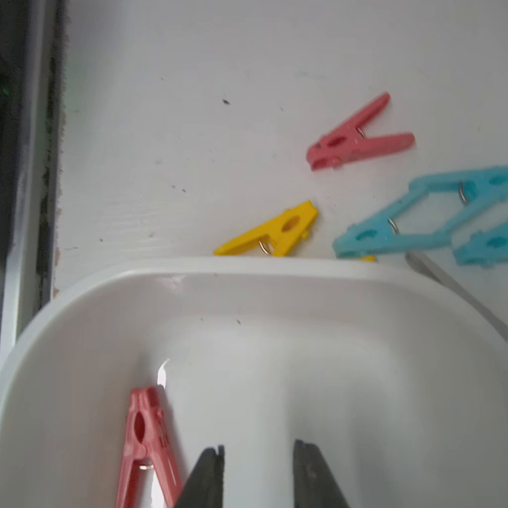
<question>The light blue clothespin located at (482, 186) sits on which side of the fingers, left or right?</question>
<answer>right</answer>
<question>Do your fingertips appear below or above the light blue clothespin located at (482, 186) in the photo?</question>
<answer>below</answer>
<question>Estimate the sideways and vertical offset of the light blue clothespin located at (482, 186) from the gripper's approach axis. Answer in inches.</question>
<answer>right by 4.8 inches, up by 1.8 inches</answer>
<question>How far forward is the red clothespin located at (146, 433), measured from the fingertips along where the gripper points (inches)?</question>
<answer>1.5 inches</answer>
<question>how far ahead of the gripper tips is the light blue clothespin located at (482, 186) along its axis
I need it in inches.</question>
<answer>4.1 inches</answer>
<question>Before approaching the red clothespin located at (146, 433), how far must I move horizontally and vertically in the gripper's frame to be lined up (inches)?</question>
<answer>left by 1.6 inches, down by 1.6 inches</answer>
